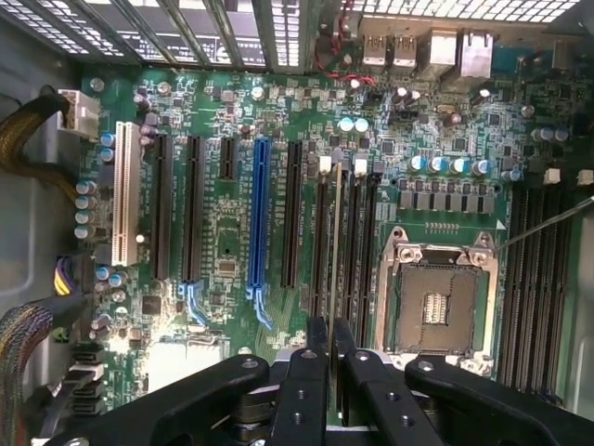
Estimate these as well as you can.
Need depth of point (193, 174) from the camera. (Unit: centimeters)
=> around 22 cm
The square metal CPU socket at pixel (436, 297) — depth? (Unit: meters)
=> around 0.23 m
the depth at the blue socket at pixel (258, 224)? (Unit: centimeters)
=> around 22 cm
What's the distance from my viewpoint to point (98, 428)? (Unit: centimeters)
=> around 7 cm
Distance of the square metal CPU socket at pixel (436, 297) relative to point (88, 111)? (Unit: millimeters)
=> around 238 mm
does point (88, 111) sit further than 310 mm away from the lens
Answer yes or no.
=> no
